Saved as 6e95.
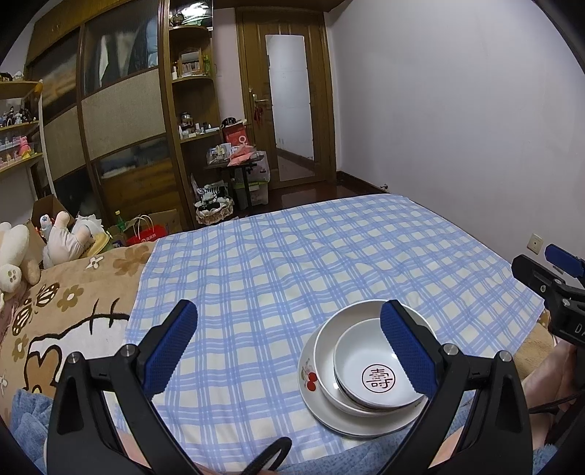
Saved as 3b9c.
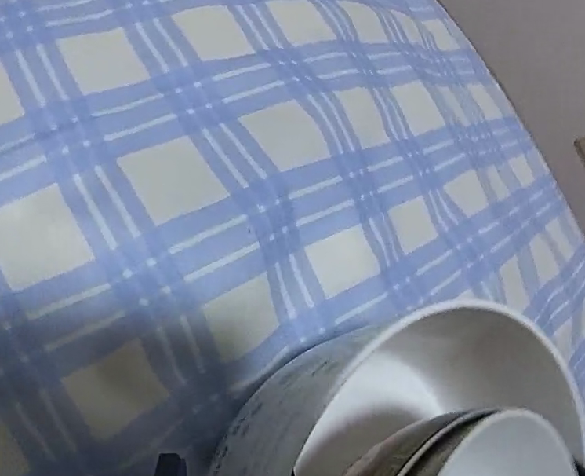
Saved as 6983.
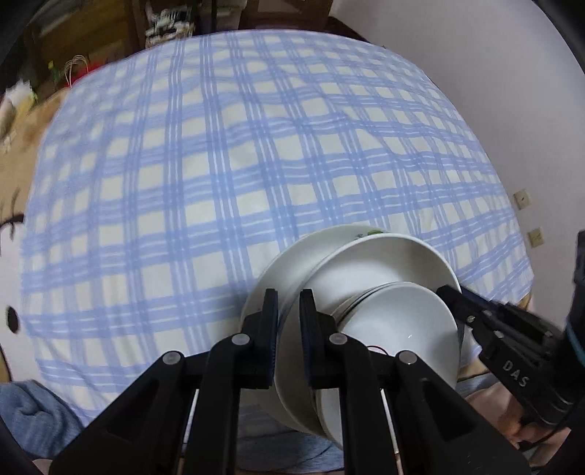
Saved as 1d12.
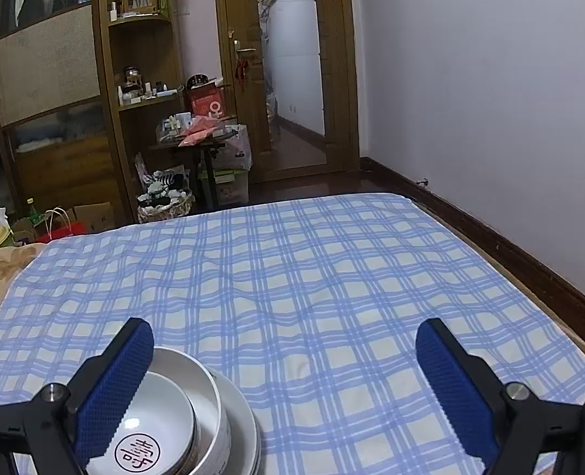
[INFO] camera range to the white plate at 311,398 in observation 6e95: 22.3 centimeters
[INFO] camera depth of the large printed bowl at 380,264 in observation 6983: 15.8 centimeters
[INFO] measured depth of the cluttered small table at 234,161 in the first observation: 129.6 centimeters
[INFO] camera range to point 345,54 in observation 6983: 32.0 centimeters
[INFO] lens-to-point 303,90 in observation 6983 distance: 25.1 centimeters
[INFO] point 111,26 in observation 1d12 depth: 119.1 centimeters
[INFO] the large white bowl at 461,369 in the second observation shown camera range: 15.1 centimeters
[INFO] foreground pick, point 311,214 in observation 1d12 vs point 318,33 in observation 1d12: point 311,214 in observation 1d12
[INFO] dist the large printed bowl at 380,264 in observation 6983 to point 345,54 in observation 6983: 41.1 centimeters
